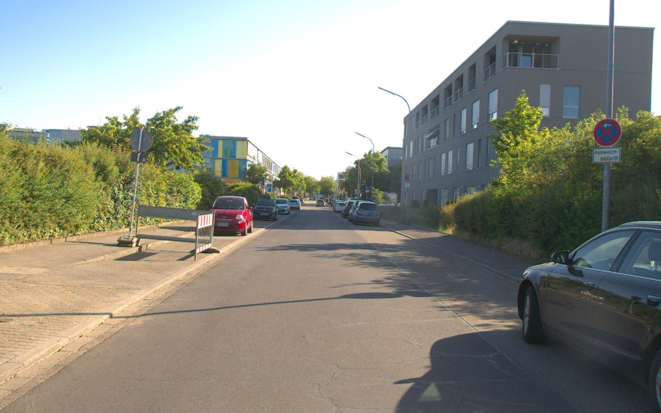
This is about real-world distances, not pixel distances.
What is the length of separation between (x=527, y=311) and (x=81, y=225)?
1318 cm

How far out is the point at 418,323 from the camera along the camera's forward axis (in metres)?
7.80

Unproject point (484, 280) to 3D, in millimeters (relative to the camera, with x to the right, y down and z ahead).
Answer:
(3239, 1488, 12826)

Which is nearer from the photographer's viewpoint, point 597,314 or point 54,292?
point 597,314

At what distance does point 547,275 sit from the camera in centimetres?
673

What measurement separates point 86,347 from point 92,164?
40.4 ft

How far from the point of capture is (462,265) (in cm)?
1577

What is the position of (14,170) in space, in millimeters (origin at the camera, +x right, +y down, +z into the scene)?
(-6723, -721, 12952)

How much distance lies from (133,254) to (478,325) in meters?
9.91

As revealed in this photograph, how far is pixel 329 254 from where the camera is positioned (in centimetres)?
1716

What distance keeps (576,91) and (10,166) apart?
156 feet

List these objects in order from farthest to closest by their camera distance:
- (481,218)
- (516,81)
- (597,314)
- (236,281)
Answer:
(516,81) → (481,218) → (236,281) → (597,314)

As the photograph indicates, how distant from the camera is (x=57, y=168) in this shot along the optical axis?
50.3 ft

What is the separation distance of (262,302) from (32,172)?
781cm

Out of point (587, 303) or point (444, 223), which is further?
point (444, 223)

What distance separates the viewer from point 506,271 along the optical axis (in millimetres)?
14725

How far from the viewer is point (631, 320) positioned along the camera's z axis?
4.90 metres

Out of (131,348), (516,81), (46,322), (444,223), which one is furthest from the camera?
(516,81)

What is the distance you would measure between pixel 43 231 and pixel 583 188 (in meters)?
13.3

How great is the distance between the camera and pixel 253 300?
912 cm

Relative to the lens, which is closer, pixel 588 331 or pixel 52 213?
pixel 588 331

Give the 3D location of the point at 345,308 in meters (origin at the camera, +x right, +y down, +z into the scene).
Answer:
(0.21, 1.38, 8.61)

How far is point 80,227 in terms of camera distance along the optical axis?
1680cm
